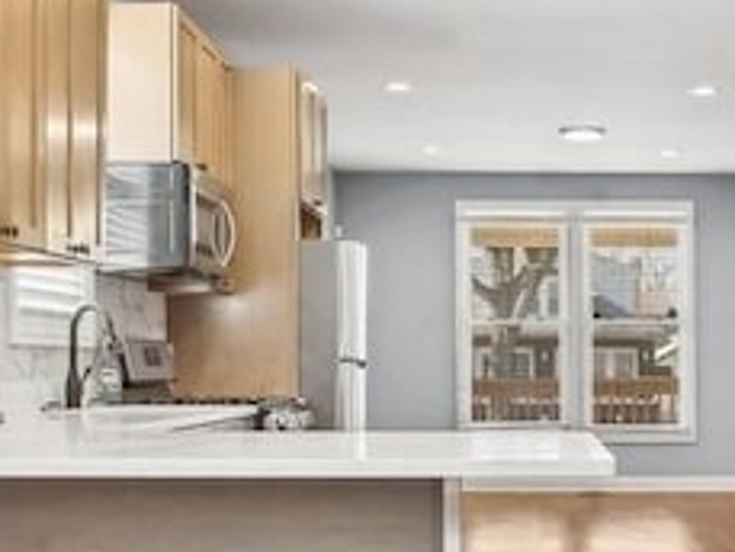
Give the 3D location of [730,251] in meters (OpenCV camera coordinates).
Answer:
(3.00, -0.20, 11.71)

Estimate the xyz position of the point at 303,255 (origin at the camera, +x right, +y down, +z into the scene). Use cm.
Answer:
(-28, -9, 656)

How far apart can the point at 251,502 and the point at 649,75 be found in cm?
568

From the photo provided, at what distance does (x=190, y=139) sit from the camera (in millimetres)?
5714

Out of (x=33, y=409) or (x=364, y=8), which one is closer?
(x=33, y=409)

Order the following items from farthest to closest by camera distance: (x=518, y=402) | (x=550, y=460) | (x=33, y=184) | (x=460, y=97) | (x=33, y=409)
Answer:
(x=518, y=402), (x=460, y=97), (x=33, y=409), (x=33, y=184), (x=550, y=460)

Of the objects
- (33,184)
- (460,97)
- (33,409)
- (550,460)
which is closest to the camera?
(550,460)

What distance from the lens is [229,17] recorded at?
6.78 m

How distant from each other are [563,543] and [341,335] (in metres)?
2.51

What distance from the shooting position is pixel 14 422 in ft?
14.9

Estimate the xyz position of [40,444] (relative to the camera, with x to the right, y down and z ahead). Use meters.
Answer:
(-0.62, 0.32, 2.81)

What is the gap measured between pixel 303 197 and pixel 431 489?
4.03 m

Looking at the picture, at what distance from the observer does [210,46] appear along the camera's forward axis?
20.0 ft

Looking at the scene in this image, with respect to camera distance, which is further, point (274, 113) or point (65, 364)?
point (274, 113)

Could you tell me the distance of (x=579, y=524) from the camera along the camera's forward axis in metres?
9.33

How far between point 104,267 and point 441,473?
114 inches

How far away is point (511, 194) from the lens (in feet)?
38.8

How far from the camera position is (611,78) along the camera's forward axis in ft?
26.3

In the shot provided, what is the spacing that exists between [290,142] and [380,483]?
12.9 ft

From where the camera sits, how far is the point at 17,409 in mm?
4630

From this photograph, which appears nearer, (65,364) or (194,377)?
(65,364)

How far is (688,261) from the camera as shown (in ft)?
38.5

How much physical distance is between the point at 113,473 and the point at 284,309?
399 cm
